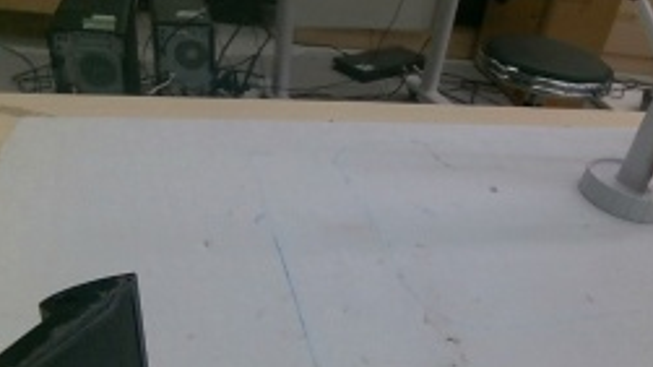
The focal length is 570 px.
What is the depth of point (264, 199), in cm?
30.6
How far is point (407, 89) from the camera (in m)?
2.23
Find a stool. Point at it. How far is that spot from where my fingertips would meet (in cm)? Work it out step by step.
Where the fingertips would meet: at (407, 305), depth ≈ 11.4 cm
Stool: at (537, 66), depth ≈ 125.1 cm
Forward = object depth − fingertip depth = 125.1 − 11.4 = 113.7 cm
Right of the fingertips ≈ 38.5 cm
Down from the fingertips ≈ -45.5 cm
Total distance = √(forward² + right² + down²) = √(113.7² + 38.5² + (-45.5)²) = 128.4 cm
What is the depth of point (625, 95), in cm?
254.8
